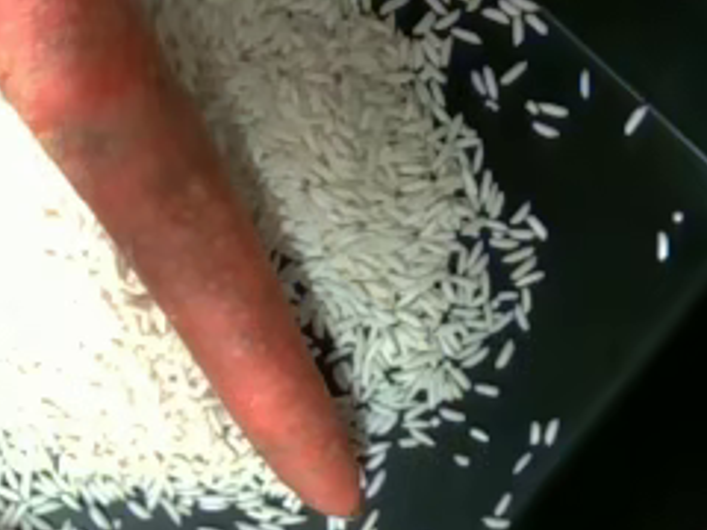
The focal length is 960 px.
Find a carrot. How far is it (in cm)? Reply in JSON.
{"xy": [57, 25], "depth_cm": 15.8}
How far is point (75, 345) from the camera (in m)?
0.195
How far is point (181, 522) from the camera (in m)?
0.207
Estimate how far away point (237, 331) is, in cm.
17.9
